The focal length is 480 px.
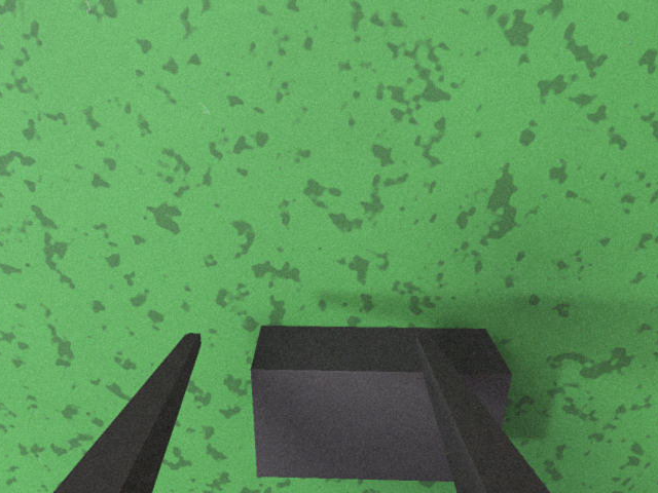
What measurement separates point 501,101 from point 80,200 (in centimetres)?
15.5

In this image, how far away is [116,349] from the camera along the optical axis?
200 mm

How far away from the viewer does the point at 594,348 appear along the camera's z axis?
200mm

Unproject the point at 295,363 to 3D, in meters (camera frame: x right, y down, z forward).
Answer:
(-0.012, 0.042, 0.172)

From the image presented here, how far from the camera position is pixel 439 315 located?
19.4 centimetres

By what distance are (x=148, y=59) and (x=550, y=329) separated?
0.183 metres

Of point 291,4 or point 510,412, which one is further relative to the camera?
point 510,412

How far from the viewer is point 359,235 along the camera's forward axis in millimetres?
181

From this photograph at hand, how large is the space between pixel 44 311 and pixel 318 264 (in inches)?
4.56

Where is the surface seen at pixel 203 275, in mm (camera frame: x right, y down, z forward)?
(-50, 12, 187)

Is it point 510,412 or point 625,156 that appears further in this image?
point 510,412

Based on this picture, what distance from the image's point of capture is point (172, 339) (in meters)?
0.198

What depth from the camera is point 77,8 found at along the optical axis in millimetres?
151

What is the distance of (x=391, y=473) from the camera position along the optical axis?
0.185 meters

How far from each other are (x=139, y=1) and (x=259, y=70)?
4.3 cm

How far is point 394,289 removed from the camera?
0.623 ft
